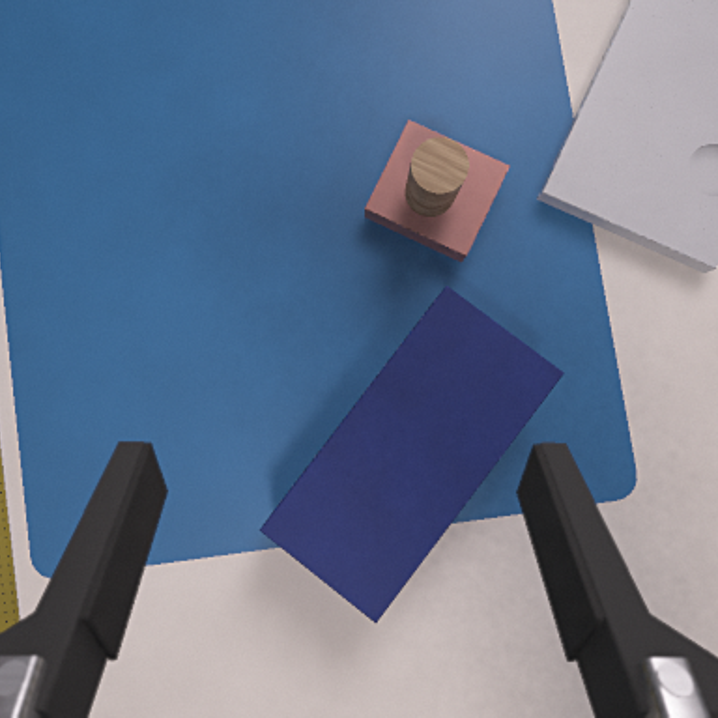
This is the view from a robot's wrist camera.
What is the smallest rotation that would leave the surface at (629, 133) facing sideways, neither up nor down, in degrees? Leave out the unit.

90

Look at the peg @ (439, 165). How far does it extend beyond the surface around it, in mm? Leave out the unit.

40

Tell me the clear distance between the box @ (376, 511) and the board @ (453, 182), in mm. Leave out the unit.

29

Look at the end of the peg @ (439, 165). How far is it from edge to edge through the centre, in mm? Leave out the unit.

32

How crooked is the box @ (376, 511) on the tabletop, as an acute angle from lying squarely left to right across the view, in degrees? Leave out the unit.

53

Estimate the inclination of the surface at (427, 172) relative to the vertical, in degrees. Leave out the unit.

89

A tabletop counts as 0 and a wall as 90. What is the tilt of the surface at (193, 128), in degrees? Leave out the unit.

0

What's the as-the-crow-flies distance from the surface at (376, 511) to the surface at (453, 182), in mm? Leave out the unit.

186

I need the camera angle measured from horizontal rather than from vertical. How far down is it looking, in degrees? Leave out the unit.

87

